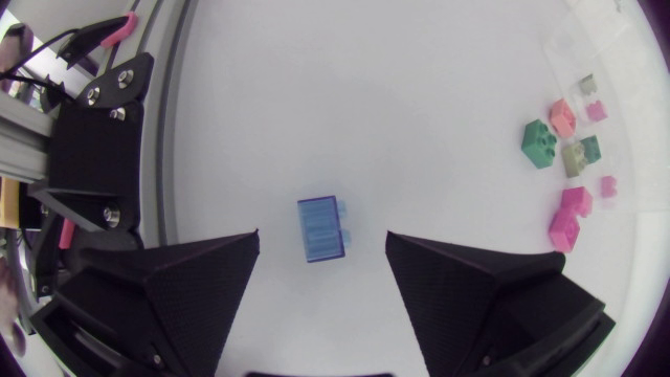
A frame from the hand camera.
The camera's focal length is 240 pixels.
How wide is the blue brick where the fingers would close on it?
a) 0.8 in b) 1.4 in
a) 0.8 in

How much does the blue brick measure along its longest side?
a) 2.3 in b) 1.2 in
b) 1.2 in

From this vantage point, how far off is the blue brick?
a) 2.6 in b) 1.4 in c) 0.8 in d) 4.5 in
d) 4.5 in

